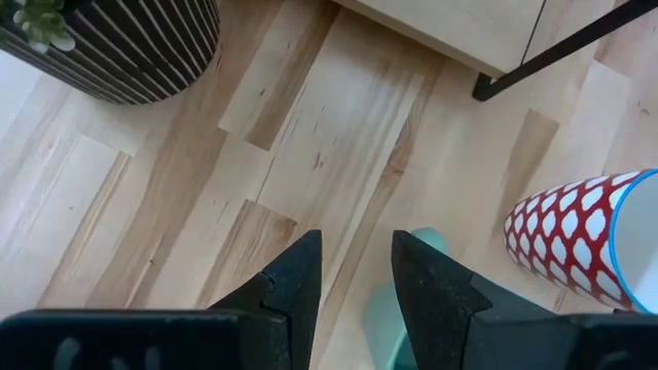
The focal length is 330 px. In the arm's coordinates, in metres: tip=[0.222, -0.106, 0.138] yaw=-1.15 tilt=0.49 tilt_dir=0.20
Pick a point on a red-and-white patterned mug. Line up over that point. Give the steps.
Red-and-white patterned mug: at (581, 239)
Spot straight below the gripper: (322, 236)
Gap right in the picture: about 0.138 m
Gap up in the picture: about 0.000 m
Picture right, in the arm's axes = (cos(yaw), sin(yaw)) = (cos(-1.15), sin(-1.15)) = (0.408, -0.913)
Picture up, in the arm's axes = (-sin(yaw), cos(yaw)) = (0.913, 0.408)
Move = gap right * picture right + gap up * picture up = 0.138 * (0.408, -0.913) + 0.000 * (0.913, 0.408) = (0.056, -0.126) m
New position = tip + move = (0.222, -0.106) + (0.056, -0.126) = (0.278, -0.232) m
Distance to move = sqrt(0.056^2 + (-0.126)^2) = 0.138 m
Lined up already (within 0.02 m)? 0.138 >= 0.02, so no
